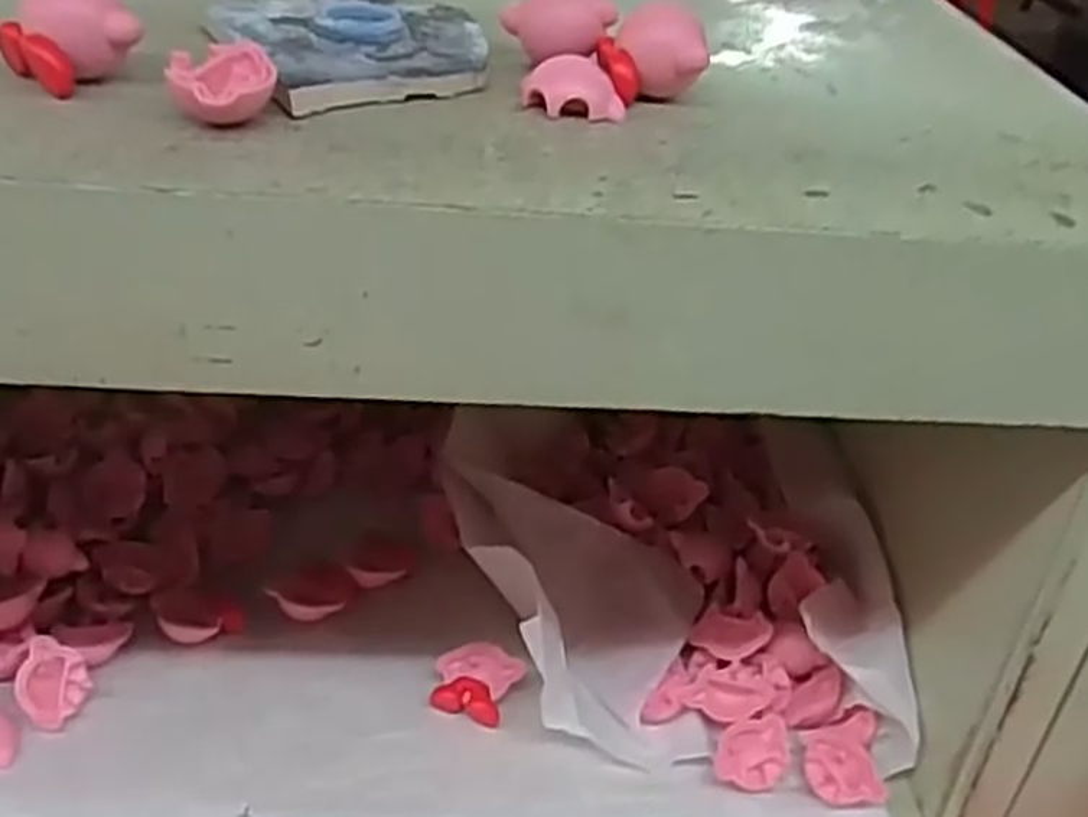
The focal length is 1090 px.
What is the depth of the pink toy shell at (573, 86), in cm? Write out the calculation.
Opposite edges: (521, 98), (625, 107)
Physical size: about 3.2 cm
Size in pixels = sqrt((625 - 521)^2 + (107 - 98)^2) = 104 px
Distance from the camera = focal length * physical size / size in pixels = 1090 * 3.2 / 104 = 33.5 cm
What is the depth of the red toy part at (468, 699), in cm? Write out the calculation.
Opposite edges: (430, 694), (500, 718)
Physical size: about 3.3 cm
Size in pixels = sqrt((500 - 430)^2 + (718 - 694)^2) = 74 px
Distance from the camera = focal length * physical size / size in pixels = 1090 * 3.3 / 74 = 48.6 cm
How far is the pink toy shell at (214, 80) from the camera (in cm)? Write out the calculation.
Opposite edges: (165, 76), (277, 76)
Physical size: about 3.1 cm
Size in pixels = 277 - 165 = 112 px
Distance from the camera = focal length * physical size / size in pixels = 1090 * 3.1 / 112 = 30.2 cm
